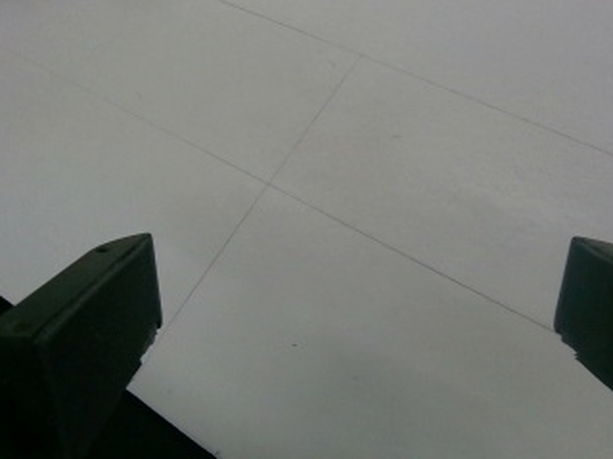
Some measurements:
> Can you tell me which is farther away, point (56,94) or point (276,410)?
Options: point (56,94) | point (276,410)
point (56,94)
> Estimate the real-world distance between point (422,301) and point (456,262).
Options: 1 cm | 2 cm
2 cm
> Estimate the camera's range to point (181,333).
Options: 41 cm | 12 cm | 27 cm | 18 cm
18 cm
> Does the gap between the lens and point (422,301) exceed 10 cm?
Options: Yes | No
Yes
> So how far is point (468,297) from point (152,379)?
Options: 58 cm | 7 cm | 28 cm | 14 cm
14 cm
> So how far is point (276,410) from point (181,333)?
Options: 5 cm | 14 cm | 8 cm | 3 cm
5 cm
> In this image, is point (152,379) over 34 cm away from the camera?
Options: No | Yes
No
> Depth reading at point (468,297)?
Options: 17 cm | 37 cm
17 cm
